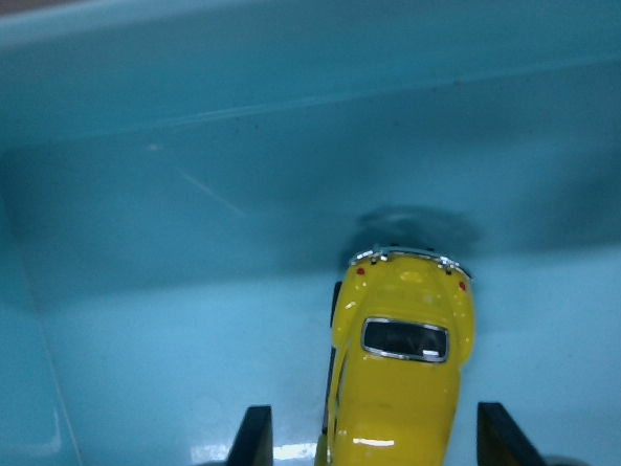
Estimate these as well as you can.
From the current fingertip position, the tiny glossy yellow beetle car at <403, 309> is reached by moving one centimetre to the right, four centimetres up and two centimetres back.
